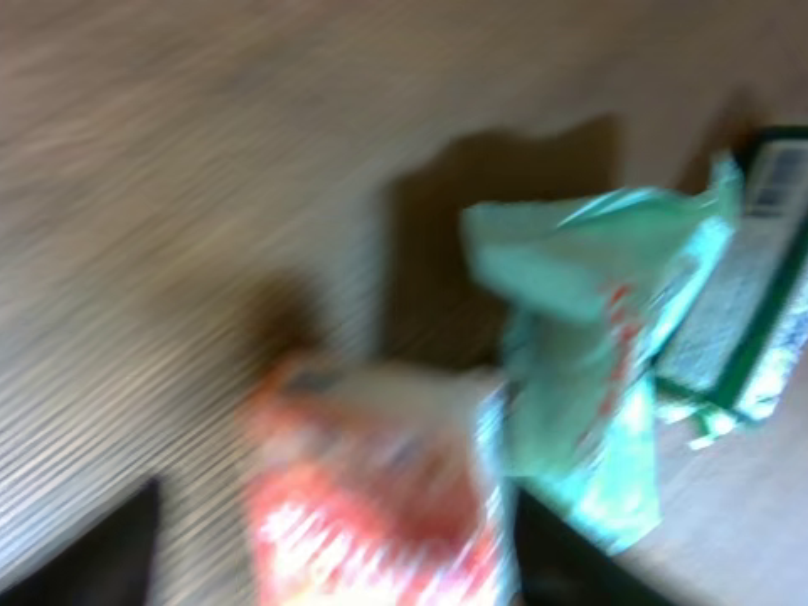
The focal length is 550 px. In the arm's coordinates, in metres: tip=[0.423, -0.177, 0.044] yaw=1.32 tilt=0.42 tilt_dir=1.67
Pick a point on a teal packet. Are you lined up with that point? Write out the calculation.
Teal packet: at (598, 263)
Going straight down, the gripper lands at: (300, 446)
Offset right in the picture ≈ 0.081 m
Offset up in the picture ≈ 0.031 m
Picture right, in the arm's axes = (cos(yaw), sin(yaw)) = (cos(1.32), sin(1.32)) = (0.248, 0.969)
Picture up, in the arm's axes = (-sin(yaw), cos(yaw)) = (-0.969, 0.248)
Move = offset right · picture right + offset up · picture up = 0.081 · (0.248, 0.969) + 0.031 · (-0.969, 0.248) = (-0.010, 0.086) m
Target = tip + move = (0.423, -0.177) + (-0.010, 0.086) = (0.413, -0.091) m
Distance to move = √((-0.010)² + 0.086²) = 0.087 m
Lined up (within 0.02 m)? 0.087 ≥ 0.02, so no
